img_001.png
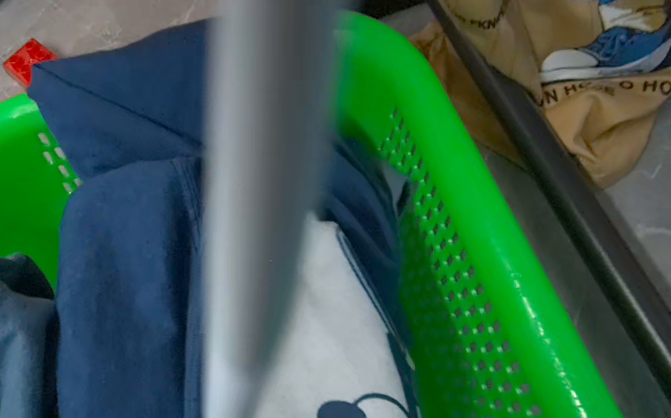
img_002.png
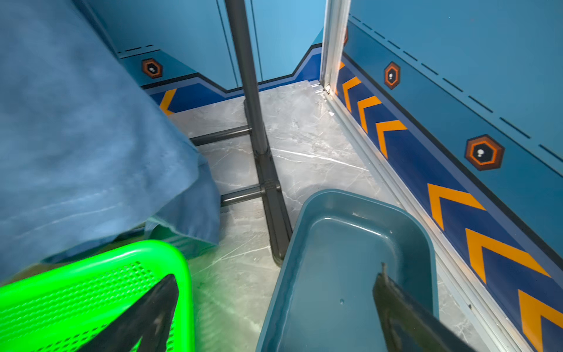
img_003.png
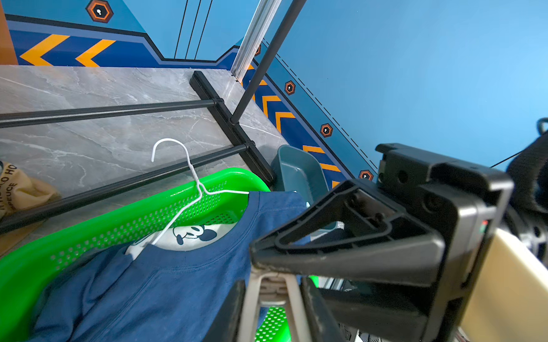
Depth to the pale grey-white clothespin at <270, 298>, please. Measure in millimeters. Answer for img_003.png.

93 mm.

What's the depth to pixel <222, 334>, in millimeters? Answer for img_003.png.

63 mm.

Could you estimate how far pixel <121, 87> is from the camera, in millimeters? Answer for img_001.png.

257 mm.

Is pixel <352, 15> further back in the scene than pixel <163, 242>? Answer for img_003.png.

Yes.

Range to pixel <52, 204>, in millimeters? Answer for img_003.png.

287 mm.

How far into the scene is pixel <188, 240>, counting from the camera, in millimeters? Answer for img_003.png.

312 mm.

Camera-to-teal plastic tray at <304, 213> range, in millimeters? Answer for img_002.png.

283 mm.

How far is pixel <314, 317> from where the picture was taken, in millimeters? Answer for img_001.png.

196 mm.

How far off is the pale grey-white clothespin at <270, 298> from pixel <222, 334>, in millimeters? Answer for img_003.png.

34 mm.

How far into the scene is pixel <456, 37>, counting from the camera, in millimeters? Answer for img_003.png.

483 mm.

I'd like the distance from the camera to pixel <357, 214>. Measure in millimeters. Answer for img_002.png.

310 mm.

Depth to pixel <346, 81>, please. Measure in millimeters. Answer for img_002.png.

541 mm.

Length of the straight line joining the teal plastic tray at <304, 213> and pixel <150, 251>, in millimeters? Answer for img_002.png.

201 mm.

